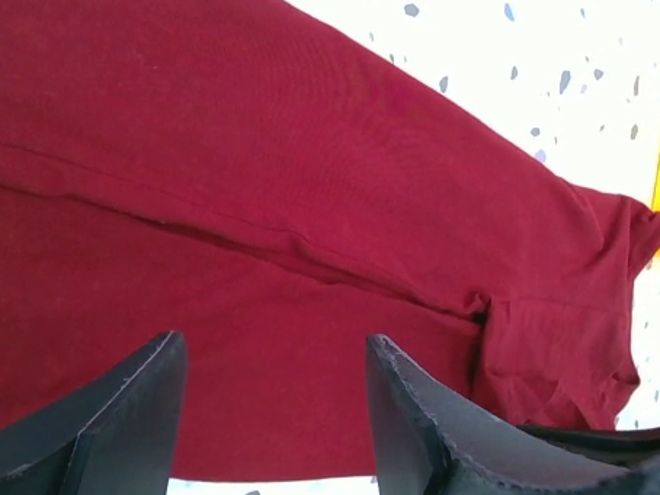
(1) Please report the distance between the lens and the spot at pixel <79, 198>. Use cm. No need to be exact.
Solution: 22 cm
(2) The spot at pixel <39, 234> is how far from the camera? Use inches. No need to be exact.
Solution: 8 in
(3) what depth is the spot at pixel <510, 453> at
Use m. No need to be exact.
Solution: 0.07 m
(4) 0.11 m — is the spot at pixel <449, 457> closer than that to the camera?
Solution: yes
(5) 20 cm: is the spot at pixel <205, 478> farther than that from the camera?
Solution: yes
